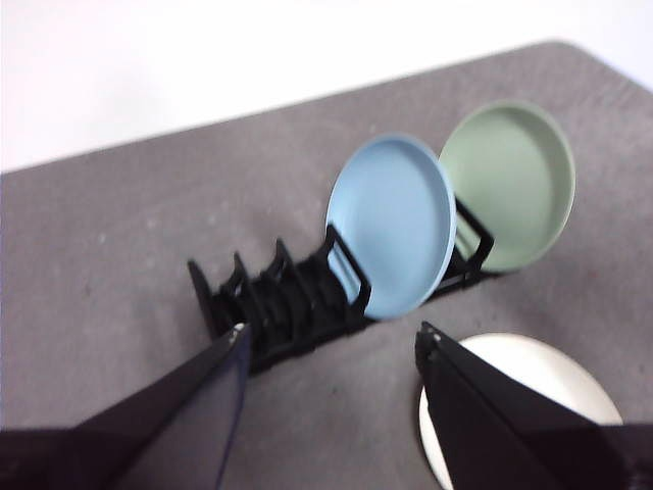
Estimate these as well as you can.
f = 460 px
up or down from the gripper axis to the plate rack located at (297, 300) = down
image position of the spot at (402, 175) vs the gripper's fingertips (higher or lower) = higher
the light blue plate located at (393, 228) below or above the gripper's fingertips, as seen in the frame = above
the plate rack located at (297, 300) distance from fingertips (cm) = 42.4
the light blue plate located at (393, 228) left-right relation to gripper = right
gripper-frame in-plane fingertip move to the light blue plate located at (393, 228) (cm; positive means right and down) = [6.9, 9.8]
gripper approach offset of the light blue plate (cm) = 39.9
